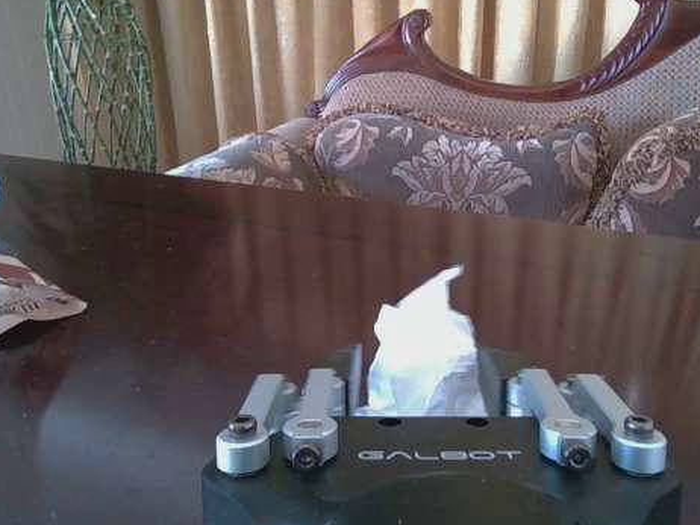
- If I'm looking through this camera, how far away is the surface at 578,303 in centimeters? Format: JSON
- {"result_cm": 29.5}
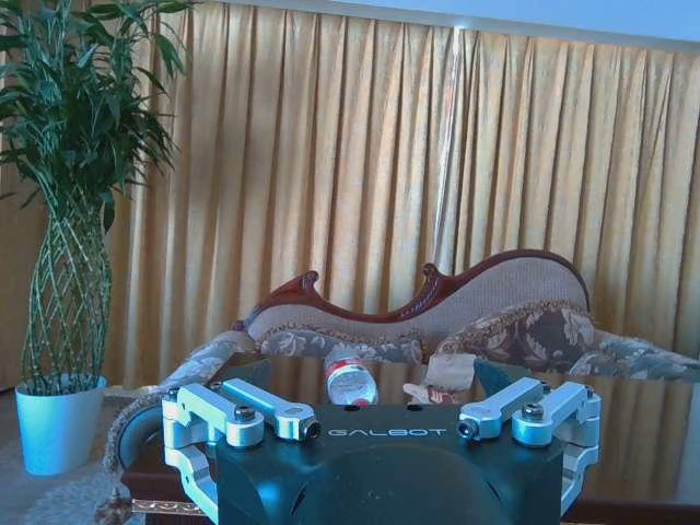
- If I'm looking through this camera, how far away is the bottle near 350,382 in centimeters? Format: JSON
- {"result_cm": 62.1}
